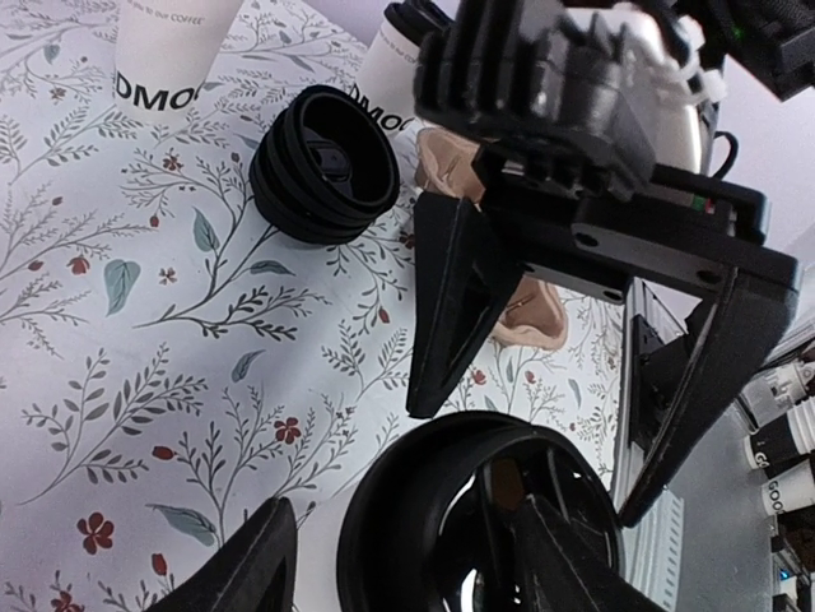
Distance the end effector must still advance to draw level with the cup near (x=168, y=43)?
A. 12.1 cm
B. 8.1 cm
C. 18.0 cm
C. 18.0 cm
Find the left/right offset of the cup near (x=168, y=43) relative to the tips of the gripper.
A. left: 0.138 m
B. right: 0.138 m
A. left: 0.138 m
